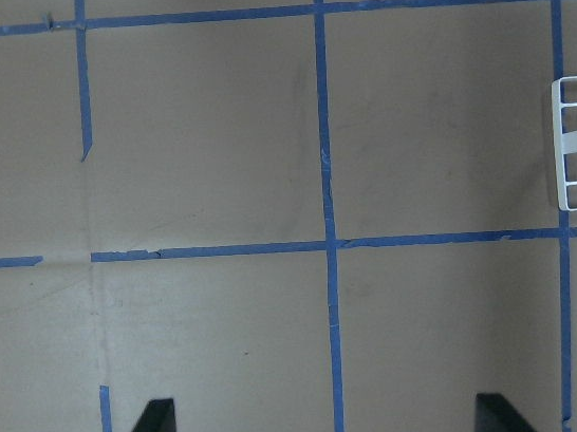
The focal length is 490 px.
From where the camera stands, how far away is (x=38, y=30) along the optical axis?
503 millimetres

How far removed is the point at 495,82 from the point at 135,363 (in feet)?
1.538

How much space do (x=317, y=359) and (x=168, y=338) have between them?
0.518ft

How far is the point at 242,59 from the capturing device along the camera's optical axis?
501 millimetres

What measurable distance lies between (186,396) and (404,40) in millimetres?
430

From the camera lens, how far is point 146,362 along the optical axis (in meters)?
0.513

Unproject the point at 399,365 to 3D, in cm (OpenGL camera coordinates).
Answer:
(11.6, -15.7, -50.9)

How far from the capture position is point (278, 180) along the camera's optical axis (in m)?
0.505

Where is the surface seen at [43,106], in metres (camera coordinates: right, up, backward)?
(-0.251, 0.113, -0.506)

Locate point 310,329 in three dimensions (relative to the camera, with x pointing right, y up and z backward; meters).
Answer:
(0.023, -0.118, -0.509)

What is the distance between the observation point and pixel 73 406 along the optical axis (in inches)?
20.32

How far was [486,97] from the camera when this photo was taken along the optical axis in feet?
1.635

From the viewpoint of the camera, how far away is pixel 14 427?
518mm

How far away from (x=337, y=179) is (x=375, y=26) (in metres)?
0.156

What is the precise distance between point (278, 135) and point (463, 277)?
23.9 cm

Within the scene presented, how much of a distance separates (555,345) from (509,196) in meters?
0.162

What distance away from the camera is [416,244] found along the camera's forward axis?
19.88 inches

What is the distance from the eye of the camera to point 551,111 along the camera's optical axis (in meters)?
0.498
